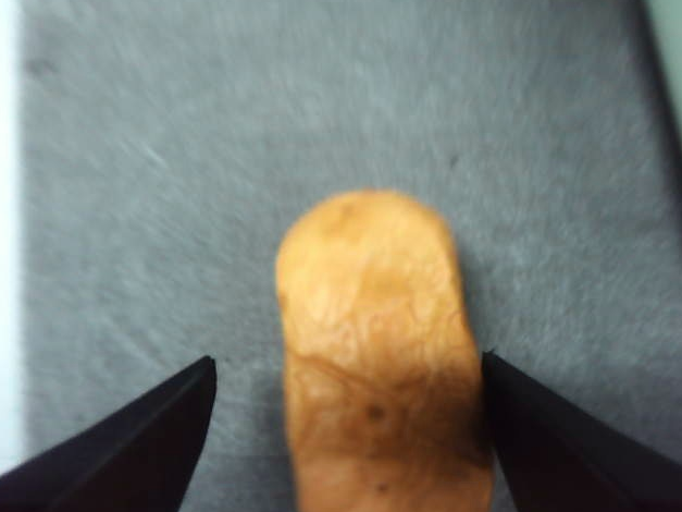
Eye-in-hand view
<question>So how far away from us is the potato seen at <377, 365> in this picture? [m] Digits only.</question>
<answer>0.100</answer>
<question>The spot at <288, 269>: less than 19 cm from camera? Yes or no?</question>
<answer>yes</answer>
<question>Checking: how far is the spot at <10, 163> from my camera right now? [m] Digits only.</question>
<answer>0.161</answer>
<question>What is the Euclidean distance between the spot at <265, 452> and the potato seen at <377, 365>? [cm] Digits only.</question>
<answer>6.7</answer>
